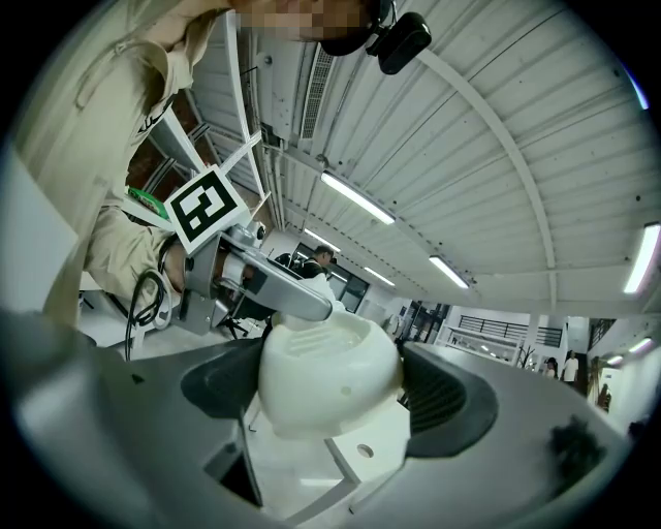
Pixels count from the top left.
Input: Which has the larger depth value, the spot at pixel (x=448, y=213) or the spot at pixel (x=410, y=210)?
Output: the spot at pixel (x=410, y=210)
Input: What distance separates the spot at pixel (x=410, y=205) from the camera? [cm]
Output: 213 centimeters
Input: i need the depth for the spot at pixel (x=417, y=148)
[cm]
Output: 130 centimeters
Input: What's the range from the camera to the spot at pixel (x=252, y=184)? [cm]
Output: 166 centimeters
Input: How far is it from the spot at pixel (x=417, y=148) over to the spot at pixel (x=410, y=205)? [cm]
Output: 93 centimeters
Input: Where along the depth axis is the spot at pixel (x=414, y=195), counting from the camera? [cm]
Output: 194 centimeters
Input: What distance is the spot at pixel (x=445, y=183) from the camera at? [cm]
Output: 148 centimeters
